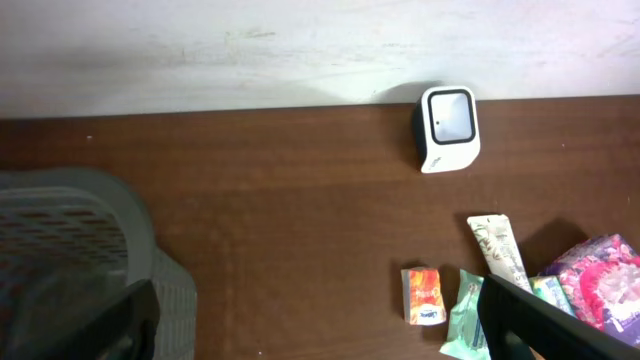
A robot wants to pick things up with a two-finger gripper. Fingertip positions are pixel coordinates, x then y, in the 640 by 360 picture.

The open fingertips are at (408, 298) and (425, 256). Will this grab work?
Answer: No

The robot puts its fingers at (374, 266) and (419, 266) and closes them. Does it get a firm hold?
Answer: No

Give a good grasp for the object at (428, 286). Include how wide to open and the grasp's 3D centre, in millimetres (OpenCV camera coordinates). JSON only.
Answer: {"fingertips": [[395, 295], [443, 295]], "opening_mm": 73, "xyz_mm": [150, 172, 485]}

